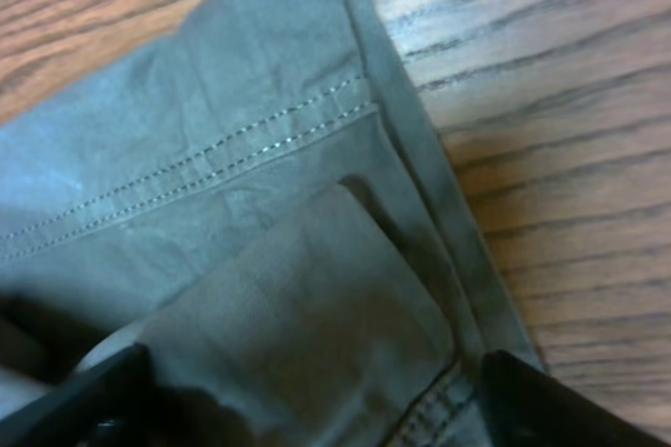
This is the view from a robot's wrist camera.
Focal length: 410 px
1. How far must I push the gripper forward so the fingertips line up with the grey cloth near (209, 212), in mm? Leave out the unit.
38
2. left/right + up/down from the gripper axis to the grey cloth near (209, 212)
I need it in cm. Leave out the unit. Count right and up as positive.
-3.1, 2.4
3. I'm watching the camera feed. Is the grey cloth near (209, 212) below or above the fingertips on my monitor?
above
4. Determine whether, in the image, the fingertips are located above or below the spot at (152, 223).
below
